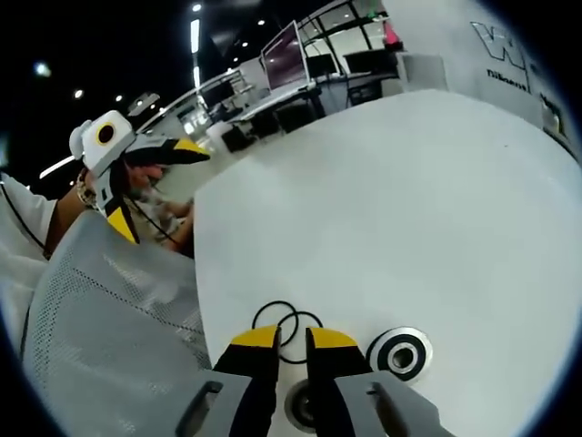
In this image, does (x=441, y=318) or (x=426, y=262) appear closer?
(x=441, y=318)

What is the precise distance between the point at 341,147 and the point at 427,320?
12.55 inches

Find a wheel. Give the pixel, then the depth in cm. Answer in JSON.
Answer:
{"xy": [400, 353], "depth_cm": 8.6}

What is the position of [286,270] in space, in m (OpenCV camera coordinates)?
(-0.006, 0.038, 0.185)

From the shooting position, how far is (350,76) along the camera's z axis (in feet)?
4.708

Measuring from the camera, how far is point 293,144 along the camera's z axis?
0.427 meters

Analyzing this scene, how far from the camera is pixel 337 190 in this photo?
0.793 feet

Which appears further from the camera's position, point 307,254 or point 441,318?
point 307,254

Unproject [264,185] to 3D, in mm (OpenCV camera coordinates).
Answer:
(-51, -81, 325)

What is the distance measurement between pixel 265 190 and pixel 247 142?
135.14 inches

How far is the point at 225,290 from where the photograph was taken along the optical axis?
0.635 ft

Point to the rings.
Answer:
(286, 326)

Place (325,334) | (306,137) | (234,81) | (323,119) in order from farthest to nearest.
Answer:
(234,81), (323,119), (306,137), (325,334)

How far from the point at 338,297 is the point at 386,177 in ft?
0.561

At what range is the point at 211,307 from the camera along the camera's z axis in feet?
0.604

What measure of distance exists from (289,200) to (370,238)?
0.425ft

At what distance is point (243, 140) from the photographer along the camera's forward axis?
3.189 metres

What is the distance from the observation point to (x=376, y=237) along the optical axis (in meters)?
0.173

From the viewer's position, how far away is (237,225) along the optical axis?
0.885 feet
